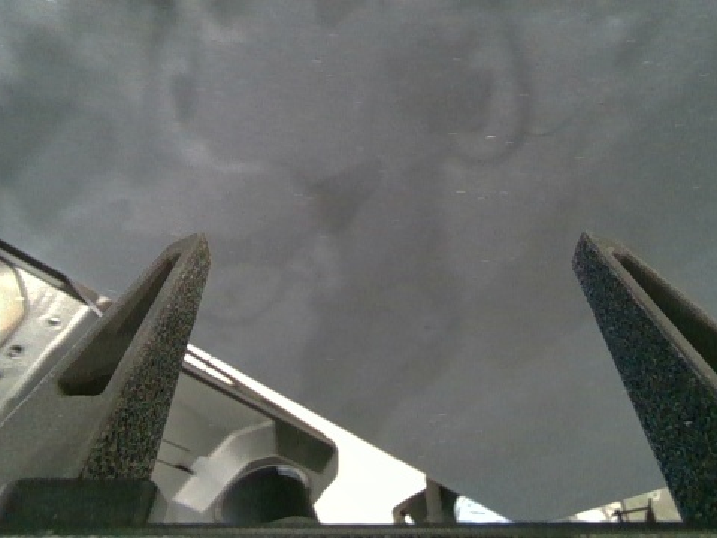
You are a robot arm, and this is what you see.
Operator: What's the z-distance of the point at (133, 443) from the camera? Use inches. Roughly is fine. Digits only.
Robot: 3
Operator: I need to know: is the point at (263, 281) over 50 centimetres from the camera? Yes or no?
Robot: No
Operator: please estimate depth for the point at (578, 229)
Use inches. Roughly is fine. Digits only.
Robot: 10
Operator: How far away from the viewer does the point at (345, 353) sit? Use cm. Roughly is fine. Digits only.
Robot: 32
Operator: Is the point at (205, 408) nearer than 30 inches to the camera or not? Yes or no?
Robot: Yes
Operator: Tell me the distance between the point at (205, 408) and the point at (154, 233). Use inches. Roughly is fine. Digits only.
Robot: 9
